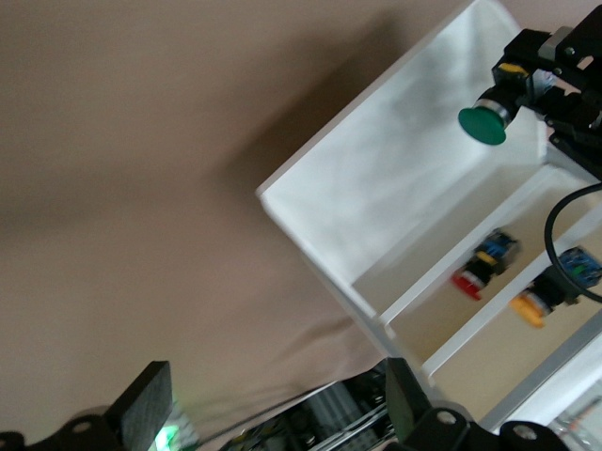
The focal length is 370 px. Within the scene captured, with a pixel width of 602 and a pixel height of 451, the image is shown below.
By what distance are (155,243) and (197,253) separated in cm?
4.9

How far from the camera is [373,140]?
1.149 feet

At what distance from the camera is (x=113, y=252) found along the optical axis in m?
0.364

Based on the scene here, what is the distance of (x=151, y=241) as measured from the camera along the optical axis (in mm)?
378

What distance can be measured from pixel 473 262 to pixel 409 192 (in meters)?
0.103

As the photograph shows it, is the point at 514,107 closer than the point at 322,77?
Yes

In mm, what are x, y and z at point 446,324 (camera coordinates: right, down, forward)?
(147, 98, 375)

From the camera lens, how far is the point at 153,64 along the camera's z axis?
11.25 inches

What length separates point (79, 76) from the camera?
0.876ft

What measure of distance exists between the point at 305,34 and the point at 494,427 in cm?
37.0

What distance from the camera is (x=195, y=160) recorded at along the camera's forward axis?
0.350 metres

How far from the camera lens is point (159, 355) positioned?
1.593ft

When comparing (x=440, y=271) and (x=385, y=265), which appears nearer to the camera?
(x=440, y=271)

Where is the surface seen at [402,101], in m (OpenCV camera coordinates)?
(0.091, -0.119, 0.337)

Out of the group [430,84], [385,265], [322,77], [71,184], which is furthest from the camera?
[385,265]

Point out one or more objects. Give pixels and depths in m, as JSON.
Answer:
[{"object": "open tray", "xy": [376, 197], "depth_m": 0.396}, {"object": "red cap", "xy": [484, 264], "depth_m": 0.387}, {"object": "yellow cap", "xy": [550, 287], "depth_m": 0.336}]

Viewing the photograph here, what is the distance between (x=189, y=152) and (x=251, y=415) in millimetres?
573

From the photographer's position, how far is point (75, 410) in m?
0.466
